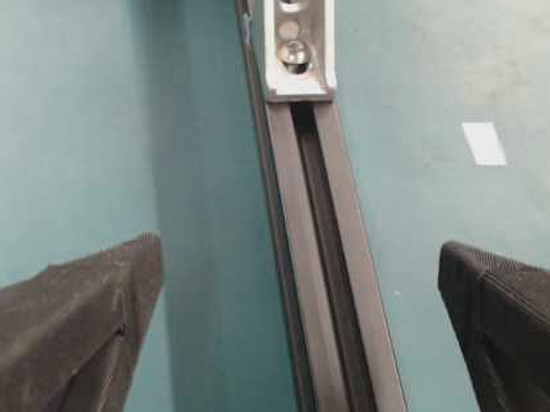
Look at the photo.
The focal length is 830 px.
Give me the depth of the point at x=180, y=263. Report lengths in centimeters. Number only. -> 22.6
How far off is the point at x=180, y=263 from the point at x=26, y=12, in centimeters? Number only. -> 11.0
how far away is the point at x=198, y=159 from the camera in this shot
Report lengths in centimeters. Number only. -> 24.8
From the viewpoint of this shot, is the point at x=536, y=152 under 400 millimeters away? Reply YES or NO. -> YES
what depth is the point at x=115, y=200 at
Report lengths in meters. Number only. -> 0.235
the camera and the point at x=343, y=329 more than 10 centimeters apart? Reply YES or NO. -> YES
